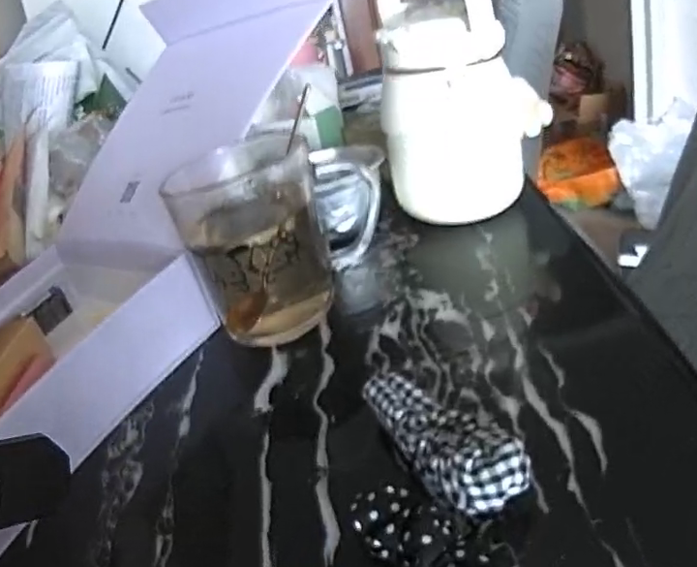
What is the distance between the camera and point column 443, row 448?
It's 21.6 centimetres away.

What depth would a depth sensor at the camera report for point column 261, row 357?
Close to 35.3 centimetres.

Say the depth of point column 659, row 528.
18.6 centimetres, roughly.

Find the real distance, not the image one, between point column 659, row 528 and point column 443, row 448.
Roughly 8.9 centimetres in a straight line.

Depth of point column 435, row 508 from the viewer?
Estimated at 19.5 centimetres.

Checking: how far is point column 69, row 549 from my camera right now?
It's 26.3 centimetres away.

